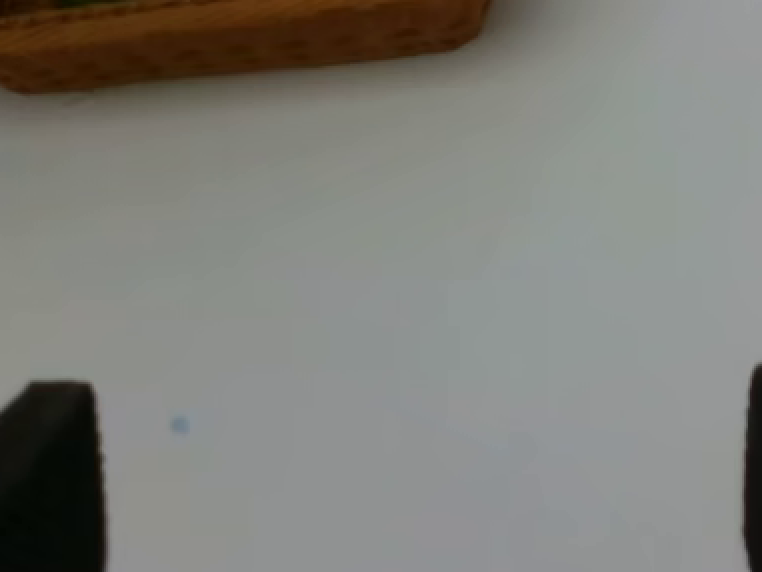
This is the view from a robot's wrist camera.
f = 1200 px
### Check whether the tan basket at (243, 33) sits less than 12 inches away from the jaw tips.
nope

